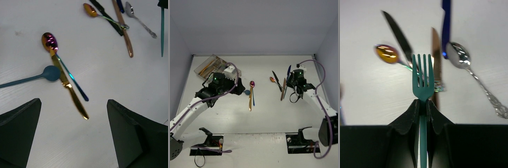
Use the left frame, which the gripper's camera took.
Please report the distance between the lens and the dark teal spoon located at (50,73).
13.1 in
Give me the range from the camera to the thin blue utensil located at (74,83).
14.4 in
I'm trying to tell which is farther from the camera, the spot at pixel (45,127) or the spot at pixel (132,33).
the spot at pixel (132,33)
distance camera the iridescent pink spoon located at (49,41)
13.4 in
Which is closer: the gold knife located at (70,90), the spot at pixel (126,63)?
the gold knife located at (70,90)
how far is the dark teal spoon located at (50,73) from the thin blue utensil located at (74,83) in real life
2.8 in
